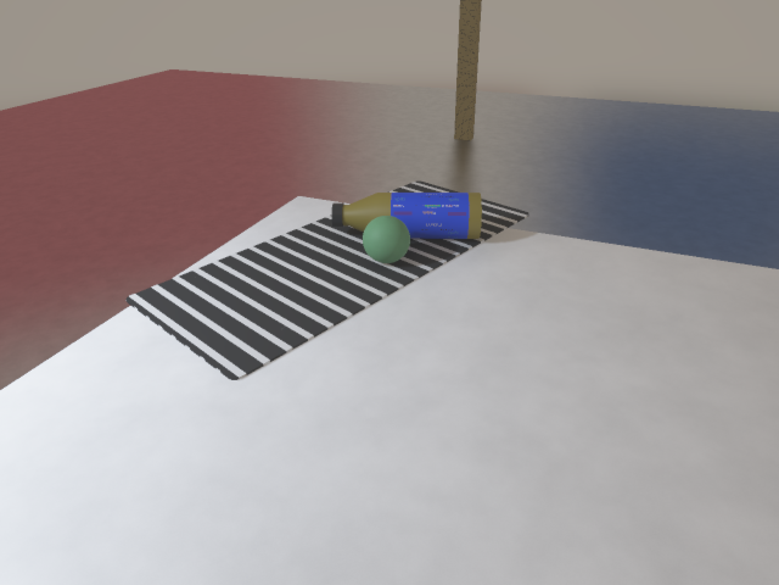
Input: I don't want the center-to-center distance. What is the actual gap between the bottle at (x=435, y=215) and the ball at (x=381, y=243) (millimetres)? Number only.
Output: 12
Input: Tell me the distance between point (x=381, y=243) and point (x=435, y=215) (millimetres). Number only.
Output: 91
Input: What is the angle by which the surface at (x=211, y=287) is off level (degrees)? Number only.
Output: 0
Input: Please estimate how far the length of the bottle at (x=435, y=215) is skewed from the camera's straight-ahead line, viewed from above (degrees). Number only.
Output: 87
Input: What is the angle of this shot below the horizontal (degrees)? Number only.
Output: 31
